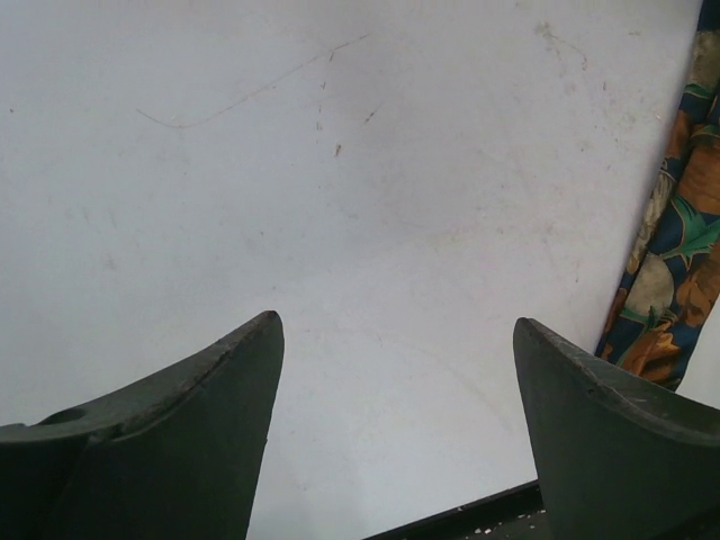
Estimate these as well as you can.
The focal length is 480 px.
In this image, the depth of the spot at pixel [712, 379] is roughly 284 millimeters.
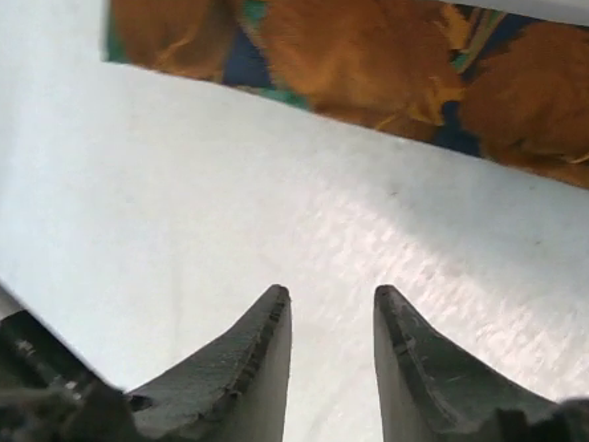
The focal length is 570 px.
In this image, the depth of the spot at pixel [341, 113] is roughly 163 millimeters.
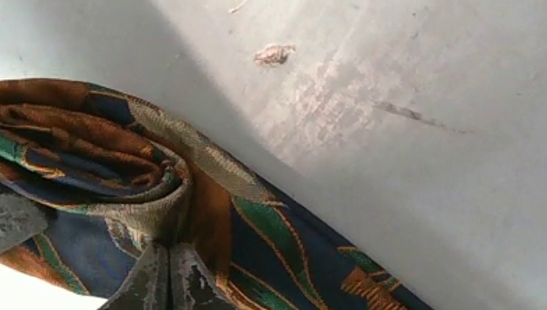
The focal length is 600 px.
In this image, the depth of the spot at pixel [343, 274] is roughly 133 millimeters.
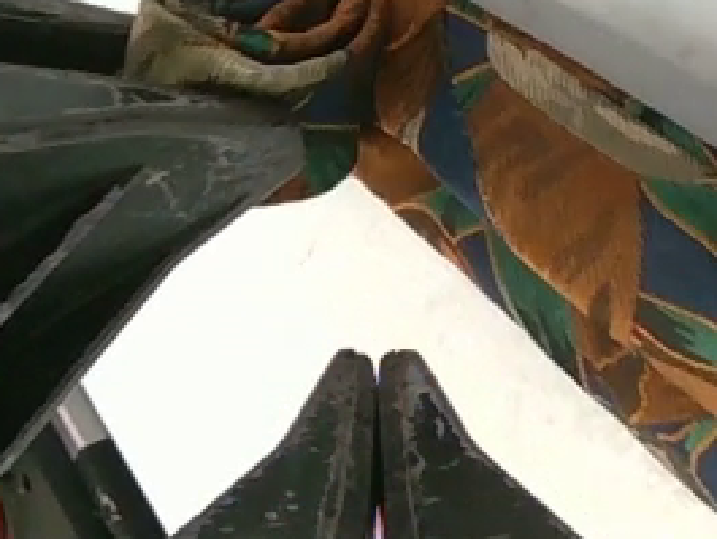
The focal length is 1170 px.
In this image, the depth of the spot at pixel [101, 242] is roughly 168 millimeters.
